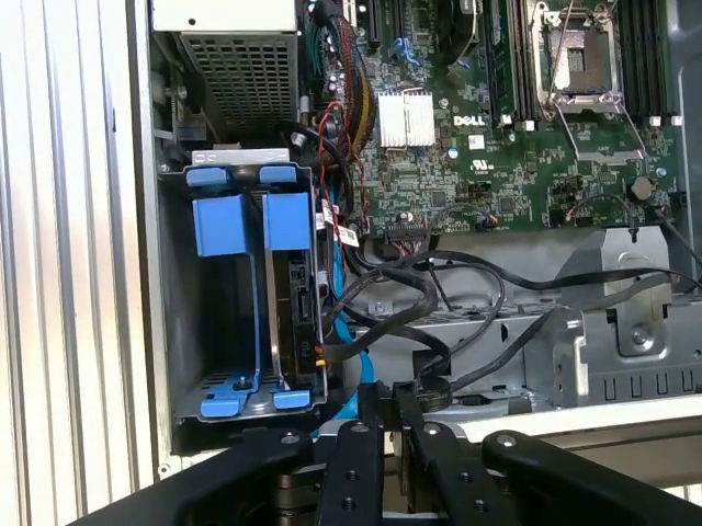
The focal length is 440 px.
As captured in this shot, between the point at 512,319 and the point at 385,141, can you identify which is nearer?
the point at 512,319

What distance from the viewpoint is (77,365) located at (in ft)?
1.076

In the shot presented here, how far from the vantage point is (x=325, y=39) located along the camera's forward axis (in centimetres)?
31.7

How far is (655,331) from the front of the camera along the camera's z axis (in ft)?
0.940

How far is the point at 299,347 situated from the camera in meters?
0.202

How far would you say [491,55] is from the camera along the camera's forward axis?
353mm

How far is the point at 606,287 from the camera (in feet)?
0.930

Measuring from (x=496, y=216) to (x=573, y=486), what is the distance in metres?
0.299

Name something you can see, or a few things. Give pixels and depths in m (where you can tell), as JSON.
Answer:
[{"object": "blue wire", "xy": [366, 370]}, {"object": "disk", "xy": [294, 310], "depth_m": 0.205}, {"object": "blue carrier", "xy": [221, 225], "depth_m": 0.197}]

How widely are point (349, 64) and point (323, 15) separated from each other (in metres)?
0.039

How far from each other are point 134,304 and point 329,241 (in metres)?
0.172

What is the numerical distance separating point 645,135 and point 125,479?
0.517 metres

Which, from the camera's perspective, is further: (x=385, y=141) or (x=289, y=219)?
(x=385, y=141)

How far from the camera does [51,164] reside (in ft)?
1.084

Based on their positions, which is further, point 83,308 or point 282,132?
point 83,308

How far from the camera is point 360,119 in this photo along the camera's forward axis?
0.926ft

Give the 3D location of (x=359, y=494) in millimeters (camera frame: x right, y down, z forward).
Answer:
(2, 43, 82)

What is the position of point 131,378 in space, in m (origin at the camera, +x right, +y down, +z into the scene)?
(-0.169, 0.085, 0.333)
